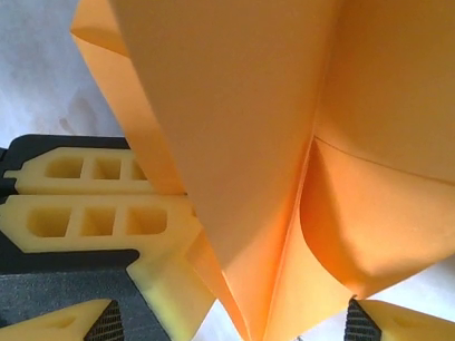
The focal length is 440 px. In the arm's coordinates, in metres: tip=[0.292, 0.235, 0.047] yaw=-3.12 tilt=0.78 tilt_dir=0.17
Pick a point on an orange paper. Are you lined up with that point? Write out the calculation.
Orange paper: pixel (345, 60)
Spot straight below the gripper: (302, 261)
Gap right in the image ≈ 0.001 m
Gap up in the image ≈ 0.051 m
Image right, in the arm's axes = (cos(yaw), sin(yaw)) = (cos(-3.12), sin(-3.12)) = (-1.000, -0.022)
Image up, in the arm's axes = (-sin(yaw), cos(yaw)) = (0.022, -1.000)
Move = gap right * image right + gap up * image up = 0.001 * (-1.000, -0.022) + 0.051 * (0.022, -1.000) = (0.000, -0.051) m
Goal = tip + move = (0.292, 0.235) + (0.000, -0.051) = (0.292, 0.184) m
Length of the move = sqrt(0.000^2 + (-0.051)^2) = 0.051 m
Lined up (within 0.02 m)? 0.051 >= 0.02, so no
